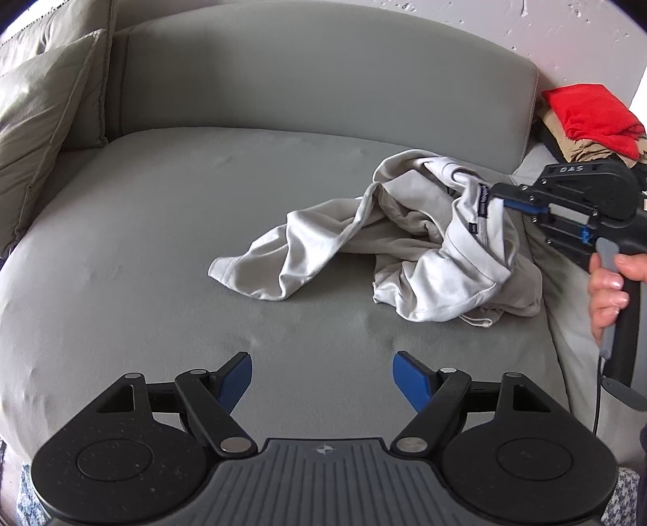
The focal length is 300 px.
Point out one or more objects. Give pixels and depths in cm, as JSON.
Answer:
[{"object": "crumpled light grey garment", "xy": [408, 243], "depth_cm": 30.0}, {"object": "dark label", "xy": [483, 200], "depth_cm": 25.6}, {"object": "curved backrest", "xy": [315, 81], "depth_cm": 43.2}, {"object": "grey sofa seat", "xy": [161, 251], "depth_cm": 29.0}]

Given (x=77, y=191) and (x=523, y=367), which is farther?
(x=77, y=191)

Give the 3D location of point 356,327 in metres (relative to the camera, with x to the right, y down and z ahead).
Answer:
(0.025, 0.036, 0.259)

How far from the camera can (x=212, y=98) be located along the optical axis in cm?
45.7

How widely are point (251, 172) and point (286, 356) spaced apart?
26.7 centimetres

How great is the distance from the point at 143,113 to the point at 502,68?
0.720 metres

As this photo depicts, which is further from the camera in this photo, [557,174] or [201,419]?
[557,174]

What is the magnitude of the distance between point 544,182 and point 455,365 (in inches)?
6.95

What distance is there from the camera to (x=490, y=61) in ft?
1.191

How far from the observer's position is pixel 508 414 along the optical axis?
0.215ft

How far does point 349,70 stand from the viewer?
0.415 m

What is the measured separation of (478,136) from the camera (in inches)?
17.41

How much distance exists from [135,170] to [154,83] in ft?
0.823

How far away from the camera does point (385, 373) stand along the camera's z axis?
0.232 meters

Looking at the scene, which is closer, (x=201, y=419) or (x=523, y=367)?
(x=201, y=419)

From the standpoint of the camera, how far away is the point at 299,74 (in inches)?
16.78

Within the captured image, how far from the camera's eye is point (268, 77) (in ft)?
1.420

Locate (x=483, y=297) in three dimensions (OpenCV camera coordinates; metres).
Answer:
(0.132, 0.009, 0.230)
